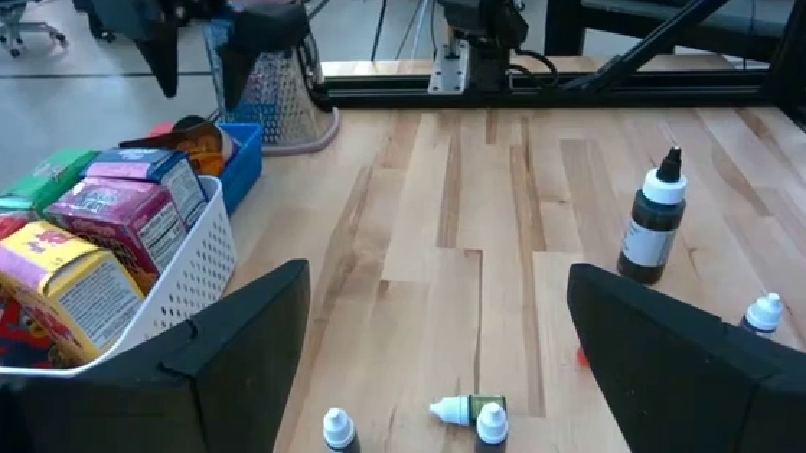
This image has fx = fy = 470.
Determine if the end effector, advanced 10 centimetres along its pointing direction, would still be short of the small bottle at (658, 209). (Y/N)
Y

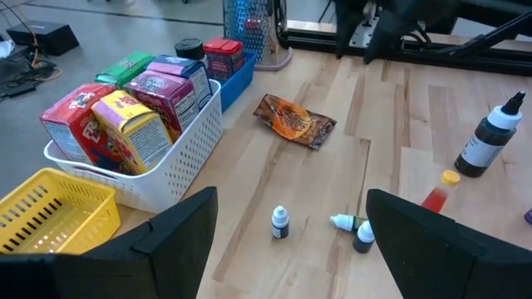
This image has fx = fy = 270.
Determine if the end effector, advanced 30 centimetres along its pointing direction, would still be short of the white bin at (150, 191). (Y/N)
N

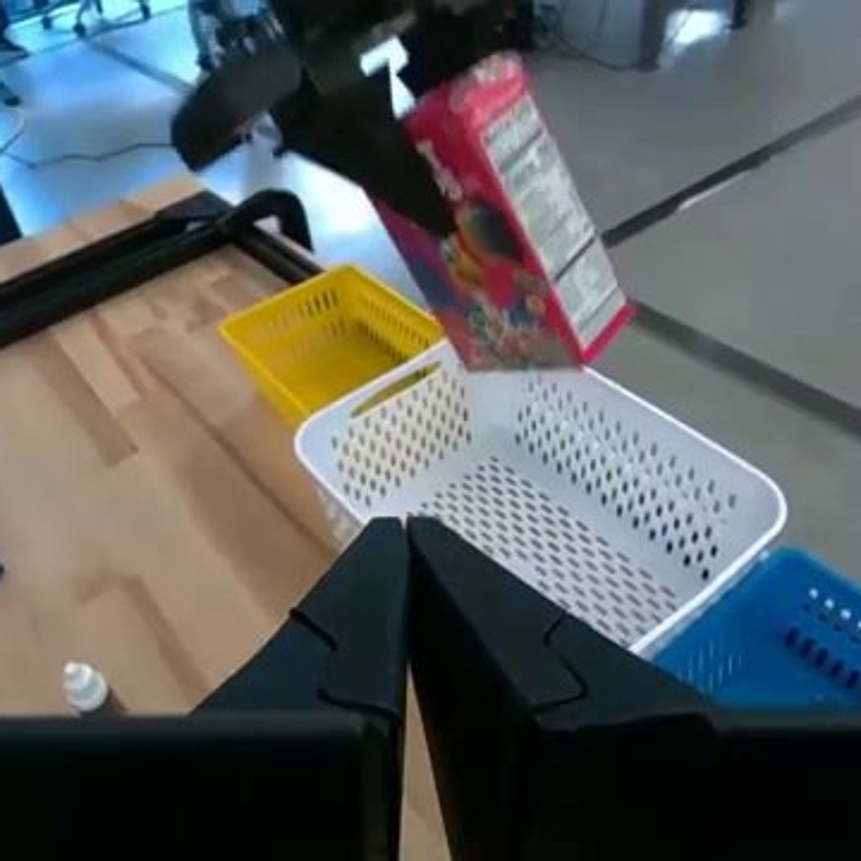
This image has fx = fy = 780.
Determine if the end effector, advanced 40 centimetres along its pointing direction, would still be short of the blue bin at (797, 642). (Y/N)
N

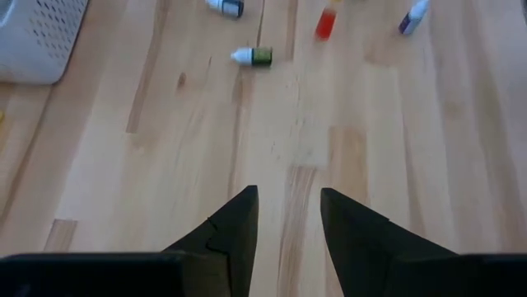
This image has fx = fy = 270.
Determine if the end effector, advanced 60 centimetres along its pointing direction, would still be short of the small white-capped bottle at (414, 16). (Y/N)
N

